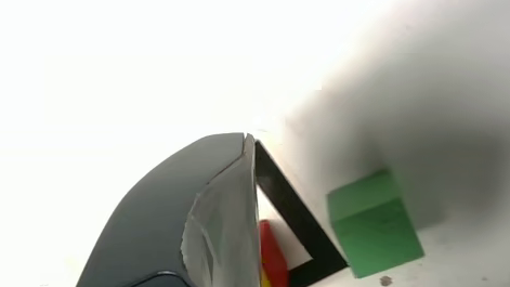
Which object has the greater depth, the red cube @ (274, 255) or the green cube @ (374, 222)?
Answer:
the red cube
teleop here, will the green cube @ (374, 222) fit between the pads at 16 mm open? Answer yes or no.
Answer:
no
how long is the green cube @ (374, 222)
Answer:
approximately 5.4 cm
